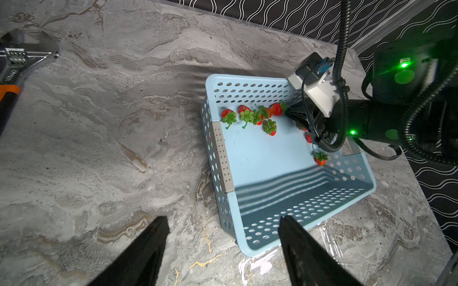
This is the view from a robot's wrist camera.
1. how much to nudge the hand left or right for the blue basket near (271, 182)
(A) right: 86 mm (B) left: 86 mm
A
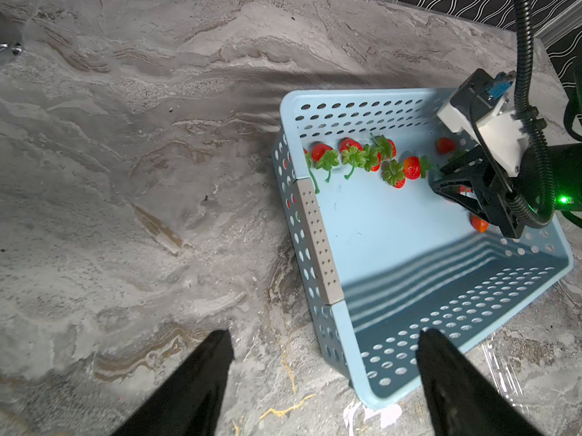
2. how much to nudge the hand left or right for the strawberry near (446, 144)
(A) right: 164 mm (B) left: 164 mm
A
